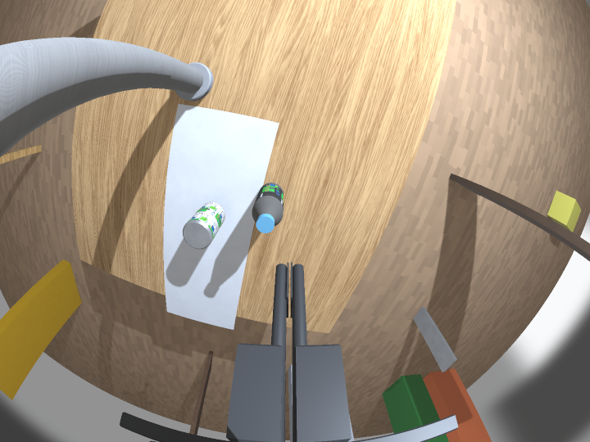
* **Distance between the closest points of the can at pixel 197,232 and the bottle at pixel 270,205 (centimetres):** 9
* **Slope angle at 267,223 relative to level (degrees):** 1
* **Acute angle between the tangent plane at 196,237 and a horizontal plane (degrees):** 0
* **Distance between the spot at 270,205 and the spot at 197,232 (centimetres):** 16
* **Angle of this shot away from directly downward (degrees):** 23
